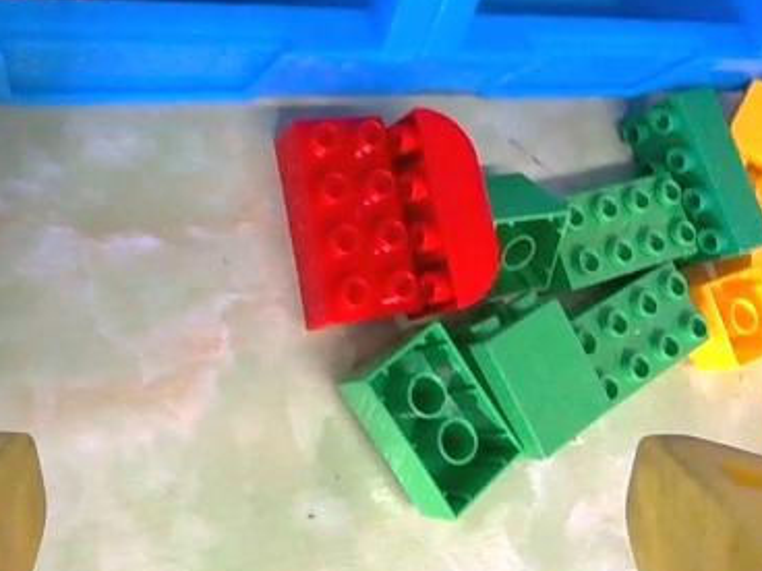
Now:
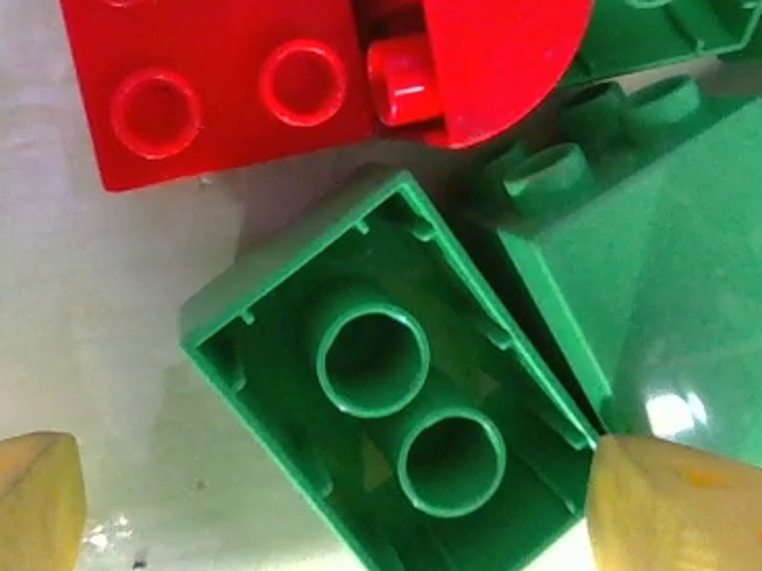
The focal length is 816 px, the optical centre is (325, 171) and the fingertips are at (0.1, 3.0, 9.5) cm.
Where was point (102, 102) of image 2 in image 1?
[335, 288]
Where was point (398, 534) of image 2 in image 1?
[437, 473]
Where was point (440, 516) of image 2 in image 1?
[454, 464]
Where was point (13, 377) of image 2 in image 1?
[260, 417]
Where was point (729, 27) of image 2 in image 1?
[541, 280]
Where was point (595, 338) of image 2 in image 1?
[512, 383]
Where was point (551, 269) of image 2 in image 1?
[493, 353]
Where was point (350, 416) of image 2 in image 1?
[420, 419]
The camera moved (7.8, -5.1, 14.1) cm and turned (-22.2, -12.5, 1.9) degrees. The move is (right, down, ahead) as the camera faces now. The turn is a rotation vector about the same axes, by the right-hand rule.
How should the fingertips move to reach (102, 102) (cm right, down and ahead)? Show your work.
In image 1: (335, 288)
Lens distortion: small
With the camera's turn undone = (335, 288) rotated by (22.2, 12.5, -1.9) degrees = (519, -39)
Shift in x = 519 - 102 = 417 px
Pixels from centre = 519 - 325 = 194 px
Depth = (focal length * move right - pixels from centre * move ahead) / shift = (816 * 7.8 - 194 * 14.1) / 417 = (6364.8 - 2735.4) / 417 = 3629.4 / 417 = 8.7 cm
Right of the camera = (x - centre x) * depth / focal length = (102 - 325) * 8.7 / 816 = -2.4 cm
Down from the camera = (y - centre y) * depth / focal length = (102 - 171) * 8.7 / 816 = -0.7 cm
From the fingertips = (right, down, depth) - fingertips = (-2.4, -0.7, 8.7) - (0.1, 3.0, 9.5) = (-2.5, -3.7, -0.8) cm
Would the fingertips close on that exact spot? no
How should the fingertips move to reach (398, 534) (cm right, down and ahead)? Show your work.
In image 1: (437, 473)
Lens distortion: small
With the camera's turn undone = (437, 473) rotated by (22.2, 12.5, -1.9) degrees = (621, 143)
Shift in y = 143 - 534 = -391 px
Pixels from centre = 143 - 171 = -28 px
Depth = (focal length * move down - pixels from centre * move ahead) / shift = (816 * (-5.1) - (-28) * 14.1) / (-391) = (-4161.6 - (-394.8)) / (-391) = -3766.8 / (-391) = 9.6 cm
Right of the camera = (x - centre x) * depth / focal length = (398 - 325) * 9.6 / 816 = 0.9 cm
Down from the camera = (y - centre y) * depth / focal length = (534 - 171) * 9.6 / 816 = 4.3 cm
From the fingertips = (right, down, depth) - fingertips = (0.9, 4.3, 9.6) - (0.1, 3.0, 9.5) = (0.8, 1.3, 0.1) cm
Would the fingertips close on that exact spot? maybe
